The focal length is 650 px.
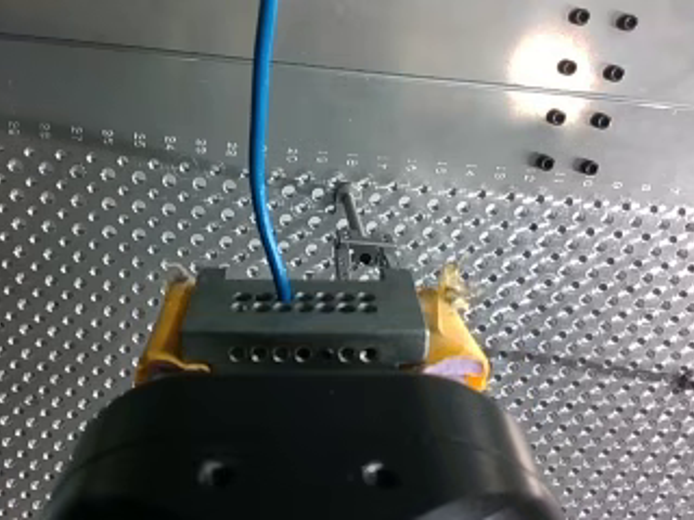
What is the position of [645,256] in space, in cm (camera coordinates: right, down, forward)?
(21.9, -0.2, 49.9)

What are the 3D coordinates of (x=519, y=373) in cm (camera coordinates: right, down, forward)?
(13.7, 9.1, 53.0)

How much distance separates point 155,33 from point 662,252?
39.0cm

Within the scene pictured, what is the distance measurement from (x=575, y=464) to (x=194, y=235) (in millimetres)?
373

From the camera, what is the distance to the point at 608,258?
1.643ft

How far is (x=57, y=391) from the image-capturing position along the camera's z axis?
512mm

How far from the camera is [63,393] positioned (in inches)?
20.20

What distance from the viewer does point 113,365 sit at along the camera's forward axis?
1.662 feet

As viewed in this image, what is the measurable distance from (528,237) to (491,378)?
0.394ft

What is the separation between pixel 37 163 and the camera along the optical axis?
0.45 m

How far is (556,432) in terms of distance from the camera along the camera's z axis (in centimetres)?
55.2

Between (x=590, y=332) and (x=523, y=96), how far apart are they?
0.635 ft

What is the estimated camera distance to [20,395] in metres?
0.51

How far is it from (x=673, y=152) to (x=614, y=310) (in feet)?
0.40

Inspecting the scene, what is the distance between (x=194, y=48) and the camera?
426mm

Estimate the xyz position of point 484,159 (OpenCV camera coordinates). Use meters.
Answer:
(0.096, -0.070, 0.465)

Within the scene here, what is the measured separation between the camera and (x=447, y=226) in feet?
1.58

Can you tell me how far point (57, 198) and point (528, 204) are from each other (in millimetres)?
336
